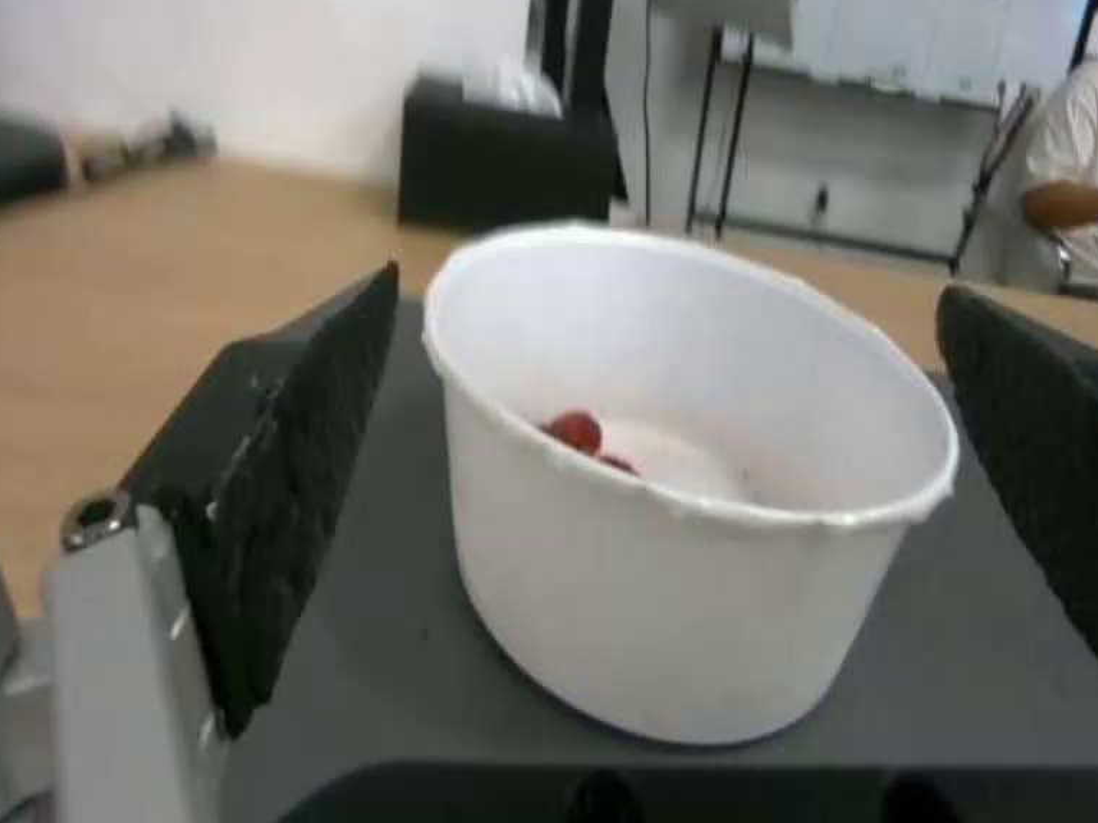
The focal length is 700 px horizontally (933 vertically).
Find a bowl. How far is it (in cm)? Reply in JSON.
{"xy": [685, 510], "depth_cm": 22.2}
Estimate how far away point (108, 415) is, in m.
0.37
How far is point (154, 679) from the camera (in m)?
0.06
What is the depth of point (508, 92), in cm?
69.7
